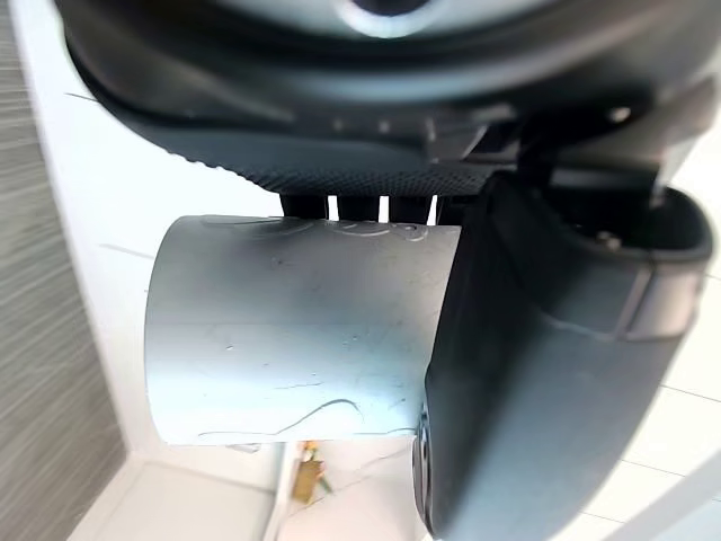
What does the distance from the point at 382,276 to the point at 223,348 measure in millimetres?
41

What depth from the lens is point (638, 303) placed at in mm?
36

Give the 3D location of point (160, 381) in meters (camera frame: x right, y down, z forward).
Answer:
(-0.051, 0.022, 0.079)

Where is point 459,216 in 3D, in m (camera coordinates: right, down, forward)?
(0.026, -0.022, 0.105)

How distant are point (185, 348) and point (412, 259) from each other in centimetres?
5.9

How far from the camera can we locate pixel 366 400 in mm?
81

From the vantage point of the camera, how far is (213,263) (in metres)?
0.082

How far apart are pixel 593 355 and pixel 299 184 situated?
0.066m

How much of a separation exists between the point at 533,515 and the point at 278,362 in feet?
0.192

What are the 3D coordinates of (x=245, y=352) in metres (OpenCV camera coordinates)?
(-0.031, 0.015, 0.079)

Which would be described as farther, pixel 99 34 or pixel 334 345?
pixel 334 345

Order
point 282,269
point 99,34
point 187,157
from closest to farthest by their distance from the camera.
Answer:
point 99,34 → point 187,157 → point 282,269

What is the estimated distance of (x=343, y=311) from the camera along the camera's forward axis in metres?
0.080

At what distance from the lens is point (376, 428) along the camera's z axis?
8.3 cm

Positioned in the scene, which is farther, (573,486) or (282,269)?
(282,269)

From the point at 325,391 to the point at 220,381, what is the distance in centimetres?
2.5

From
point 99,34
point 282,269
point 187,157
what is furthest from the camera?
point 282,269

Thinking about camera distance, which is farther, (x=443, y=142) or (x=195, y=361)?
(x=195, y=361)

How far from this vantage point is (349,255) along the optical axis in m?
0.085

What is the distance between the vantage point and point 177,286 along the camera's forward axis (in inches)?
3.13

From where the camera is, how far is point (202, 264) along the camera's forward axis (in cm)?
8.2

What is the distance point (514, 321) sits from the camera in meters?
0.043

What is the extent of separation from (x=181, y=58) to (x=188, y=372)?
6.5 cm
